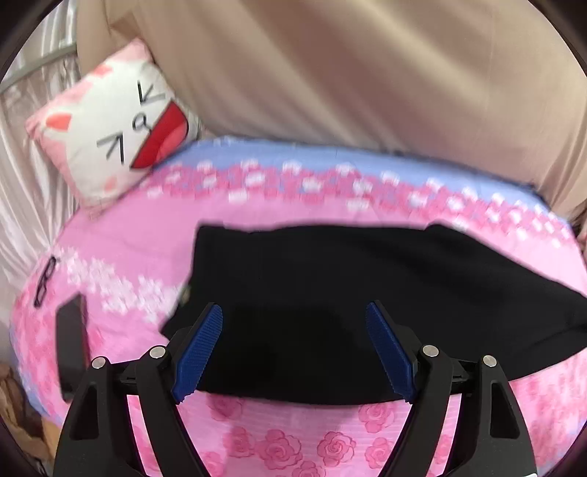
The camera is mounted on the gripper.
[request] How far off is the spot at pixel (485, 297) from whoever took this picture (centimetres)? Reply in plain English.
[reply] The camera sees the spot at pixel (485, 297) at a depth of 21.7 centimetres.
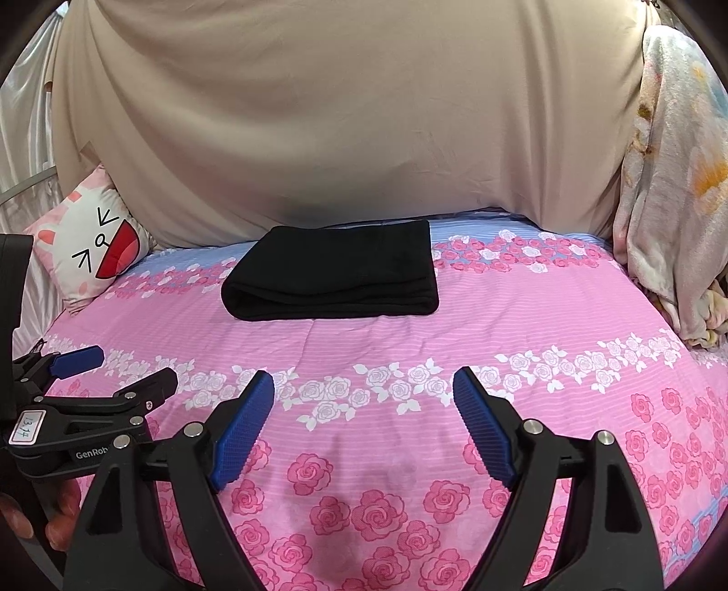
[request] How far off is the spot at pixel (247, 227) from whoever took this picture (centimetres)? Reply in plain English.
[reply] The camera sees the spot at pixel (247, 227) at a depth of 61.4 centimetres.
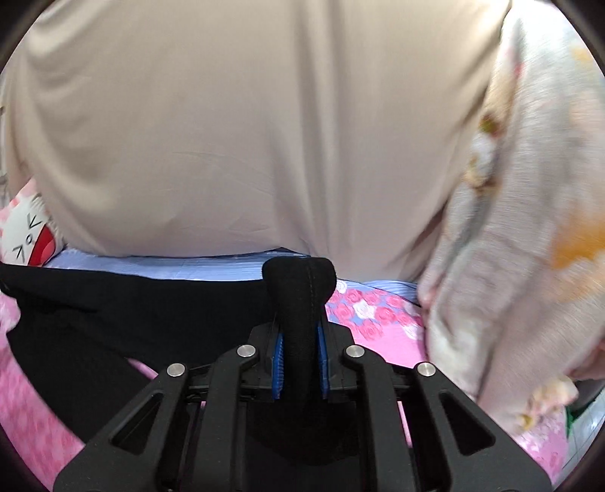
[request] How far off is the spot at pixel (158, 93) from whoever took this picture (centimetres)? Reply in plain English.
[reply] The camera sees the spot at pixel (158, 93) at a depth of 25.7 centimetres.
